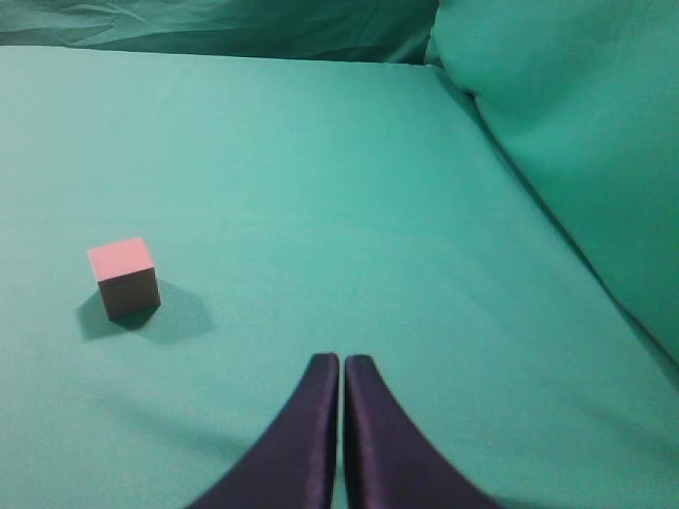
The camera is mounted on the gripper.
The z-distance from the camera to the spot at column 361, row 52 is 27.3 inches.
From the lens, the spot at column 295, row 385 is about 10.8 inches away.
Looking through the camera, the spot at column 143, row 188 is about 16.0 inches away.
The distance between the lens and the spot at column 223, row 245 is 14.1 inches.
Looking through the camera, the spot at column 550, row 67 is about 16.0 inches away.
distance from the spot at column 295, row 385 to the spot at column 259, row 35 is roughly 20.8 inches
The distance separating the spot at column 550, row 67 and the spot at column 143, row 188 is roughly 13.0 inches.
